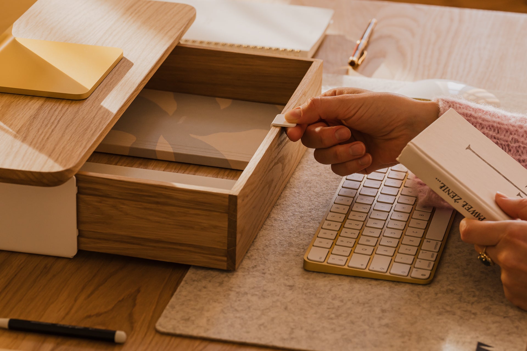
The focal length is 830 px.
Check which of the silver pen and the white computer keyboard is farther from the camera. The silver pen
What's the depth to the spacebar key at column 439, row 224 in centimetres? 73.5 centimeters
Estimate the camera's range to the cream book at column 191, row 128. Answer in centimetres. 83.0 centimeters
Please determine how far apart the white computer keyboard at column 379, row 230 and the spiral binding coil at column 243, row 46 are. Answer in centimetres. 33.9 centimeters
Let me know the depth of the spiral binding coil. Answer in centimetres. 96.9 centimeters
